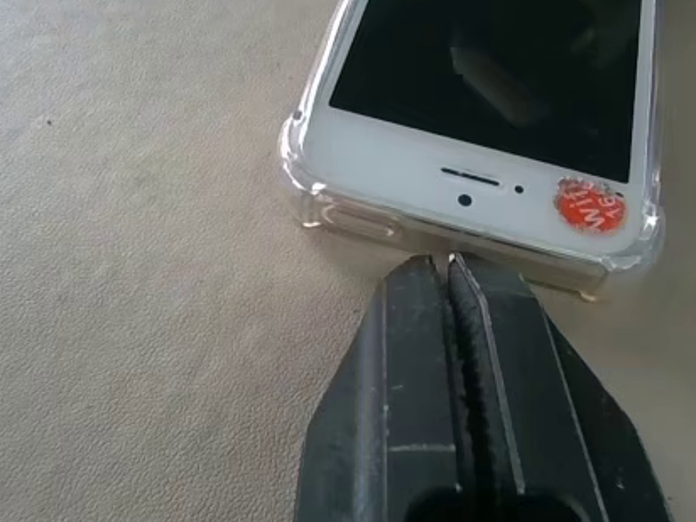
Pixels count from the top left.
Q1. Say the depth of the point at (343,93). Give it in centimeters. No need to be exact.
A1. It's about 11 cm away.

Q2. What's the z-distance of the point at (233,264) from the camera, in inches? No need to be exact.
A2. I'd estimate 4 in.

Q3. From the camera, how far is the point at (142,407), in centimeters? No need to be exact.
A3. That's 9 cm.

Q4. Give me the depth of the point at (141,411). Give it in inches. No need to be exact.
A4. The point at (141,411) sits about 4 in away.

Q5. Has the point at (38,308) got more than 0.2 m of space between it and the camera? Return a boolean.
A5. false

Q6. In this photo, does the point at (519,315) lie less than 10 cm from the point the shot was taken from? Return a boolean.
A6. true

